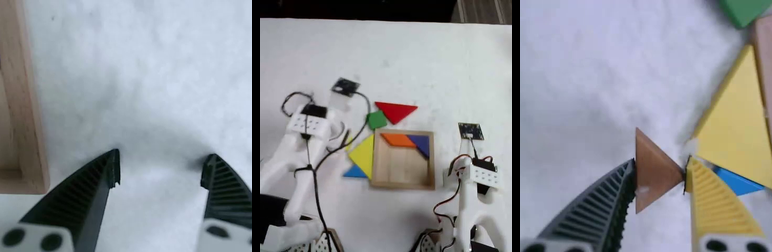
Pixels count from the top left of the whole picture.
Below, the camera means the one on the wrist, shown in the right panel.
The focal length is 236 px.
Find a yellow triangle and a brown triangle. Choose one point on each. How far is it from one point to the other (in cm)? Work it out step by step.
Yellow triangle: pixel (736, 137), depth ≈ 14.3 cm
Brown triangle: pixel (649, 183), depth ≈ 11.7 cm
Offset across the image ≈ 5.6 cm
Depth offset = 14.3 − 11.7 = 2.6 cm
Total distance = √(offset across the image² + depth offset²) = √(5.6² + 2.6²) = 6.2 cm
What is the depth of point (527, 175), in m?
0.164
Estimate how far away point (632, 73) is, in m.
0.140
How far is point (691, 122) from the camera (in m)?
0.150
